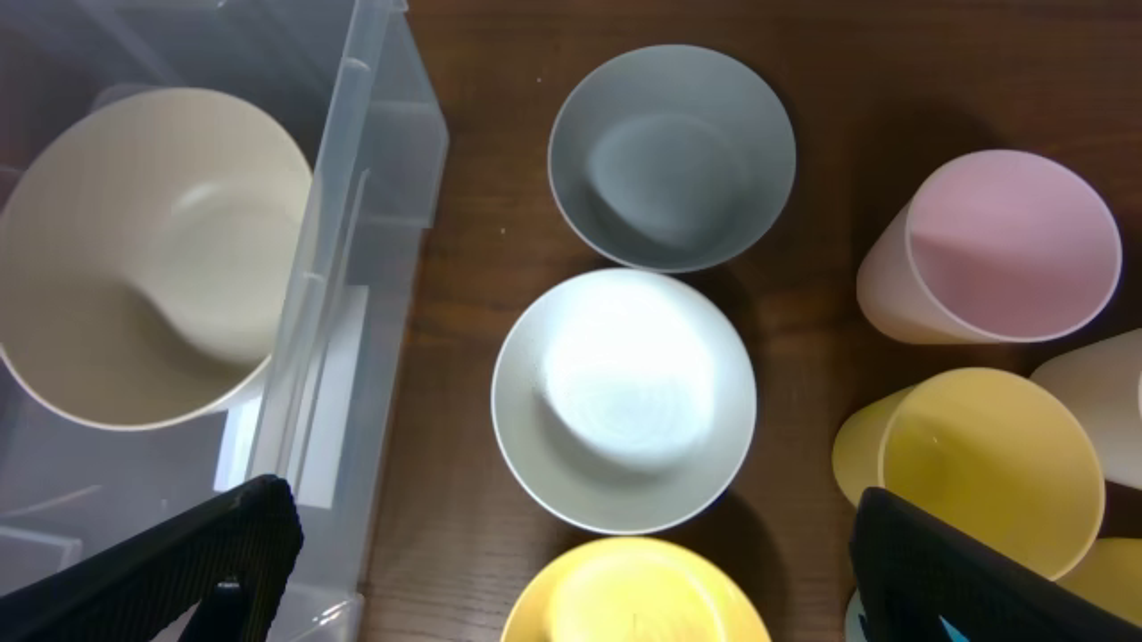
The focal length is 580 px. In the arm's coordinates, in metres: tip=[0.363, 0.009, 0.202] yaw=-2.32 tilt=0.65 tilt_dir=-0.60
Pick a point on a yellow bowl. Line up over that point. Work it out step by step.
Yellow bowl: at (628, 589)
Going straight down, the gripper lands at: (613, 474)
Error right in the image ≈ 0.007 m
Error up in the image ≈ -0.055 m
Image right, in the arm's axes = (cos(yaw), sin(yaw)) = (cos(-2.32), sin(-2.32)) = (-0.681, -0.732)
Image up, in the arm's axes = (-sin(yaw), cos(yaw)) = (0.732, -0.681)
Move = error right * image right + error up * image up = 0.007 * (-0.681, -0.732) + (-0.055) * (0.732, -0.681) = (-0.045, 0.032) m
New position = tip + move = (0.363, 0.009) + (-0.045, 0.032) = (0.318, 0.041) m
Distance to move = sqrt((-0.045)^2 + 0.032^2) = 0.055 m
Lined up before moving (within 0.02 m)? 0.055 >= 0.02, so no
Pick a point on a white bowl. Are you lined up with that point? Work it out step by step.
White bowl: at (625, 389)
Going straight down, the gripper lands at: (613, 474)
Error right in the image ≈ 0.007 m
Error up in the image ≈ 0.044 m
Image right, in the arm's axes = (cos(yaw), sin(yaw)) = (cos(-2.32), sin(-2.32)) = (-0.681, -0.732)
Image up, in the arm's axes = (-sin(yaw), cos(yaw)) = (0.732, -0.681)
Move = error right * image right + error up * image up = 0.007 * (-0.681, -0.732) + 0.044 * (0.732, -0.681) = (0.027, -0.035) m
New position = tip + move = (0.363, 0.009) + (0.027, -0.035) = (0.390, -0.026) m
Distance to move = sqrt(0.027^2 + (-0.035)^2) = 0.044 m
Lined up (within 0.02 m)? 0.044 >= 0.02, so no
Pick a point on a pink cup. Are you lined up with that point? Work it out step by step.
Pink cup: at (993, 264)
Going straight down, the gripper lands at: (613, 474)
Error right in the image ≈ 0.183 m
Error up in the image ≈ 0.099 m
Image right, in the arm's axes = (cos(yaw), sin(yaw)) = (cos(-2.32), sin(-2.32)) = (-0.681, -0.732)
Image up, in the arm's axes = (-sin(yaw), cos(yaw)) = (0.732, -0.681)
Move = error right * image right + error up * image up = 0.183 * (-0.681, -0.732) + 0.099 * (0.732, -0.681) = (-0.052, -0.201) m
New position = tip + move = (0.363, 0.009) + (-0.052, -0.201) = (0.311, -0.192) m
Distance to move = sqrt((-0.052)^2 + (-0.201)^2) = 0.208 m
Lined up (within 0.02 m)? 0.208 >= 0.02, so no
